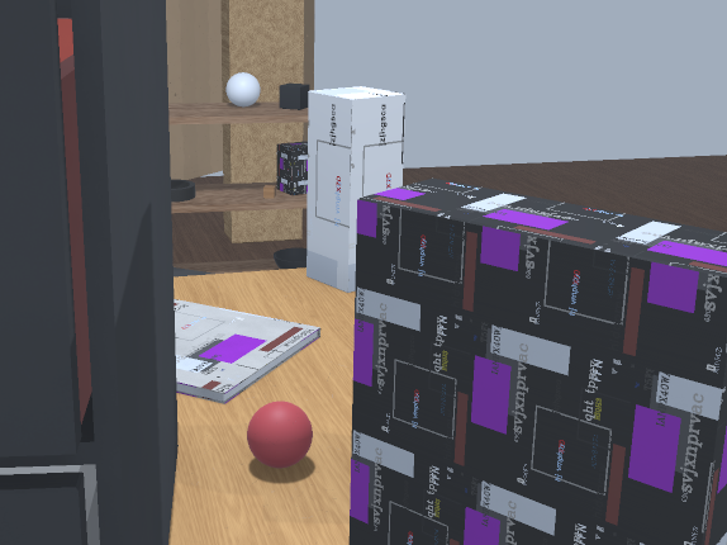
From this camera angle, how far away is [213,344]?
0.831 m

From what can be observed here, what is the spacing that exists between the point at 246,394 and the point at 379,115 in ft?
1.095

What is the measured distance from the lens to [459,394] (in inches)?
16.64

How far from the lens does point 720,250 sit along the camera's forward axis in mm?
368

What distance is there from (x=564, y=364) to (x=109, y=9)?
0.212m

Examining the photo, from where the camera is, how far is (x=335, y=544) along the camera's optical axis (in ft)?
1.880

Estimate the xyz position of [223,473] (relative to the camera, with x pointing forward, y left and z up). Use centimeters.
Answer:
(64.6, 9.0, -12.9)

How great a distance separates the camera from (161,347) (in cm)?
52.9

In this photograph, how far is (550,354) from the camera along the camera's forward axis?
39.0cm

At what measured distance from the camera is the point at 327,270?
101.0cm

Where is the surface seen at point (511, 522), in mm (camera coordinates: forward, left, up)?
(421, -62, -105)

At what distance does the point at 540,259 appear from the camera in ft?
1.257
